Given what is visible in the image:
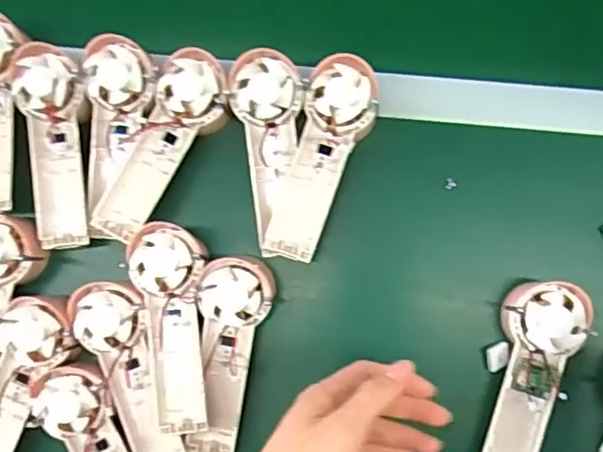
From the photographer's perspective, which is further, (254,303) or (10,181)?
(10,181)

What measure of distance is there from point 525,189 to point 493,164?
0.036 meters

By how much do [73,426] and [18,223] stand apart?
180mm

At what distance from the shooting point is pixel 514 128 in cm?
53.2

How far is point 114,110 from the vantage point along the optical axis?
1.805ft

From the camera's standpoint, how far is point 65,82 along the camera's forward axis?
0.541 metres

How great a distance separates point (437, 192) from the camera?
21.94 inches

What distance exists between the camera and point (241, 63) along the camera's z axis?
1.711 feet

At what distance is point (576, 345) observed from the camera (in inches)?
19.16

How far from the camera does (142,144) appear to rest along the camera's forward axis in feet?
1.777

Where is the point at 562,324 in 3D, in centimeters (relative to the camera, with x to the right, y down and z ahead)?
(20.9, 7.9, 47.5)

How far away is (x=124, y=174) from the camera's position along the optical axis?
0.546 m

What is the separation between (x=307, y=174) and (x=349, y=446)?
25.8cm

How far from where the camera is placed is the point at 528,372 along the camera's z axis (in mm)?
488

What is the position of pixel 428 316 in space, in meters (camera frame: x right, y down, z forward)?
(0.120, 0.086, 0.566)

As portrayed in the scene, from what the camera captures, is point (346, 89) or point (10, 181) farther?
point (10, 181)

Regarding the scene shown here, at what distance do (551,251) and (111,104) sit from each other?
1.365 ft

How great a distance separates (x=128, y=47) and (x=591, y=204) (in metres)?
0.427

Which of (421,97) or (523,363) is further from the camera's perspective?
(421,97)

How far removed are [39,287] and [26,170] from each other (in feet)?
0.362

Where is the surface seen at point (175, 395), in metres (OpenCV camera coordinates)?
(-0.105, 0.142, 0.512)
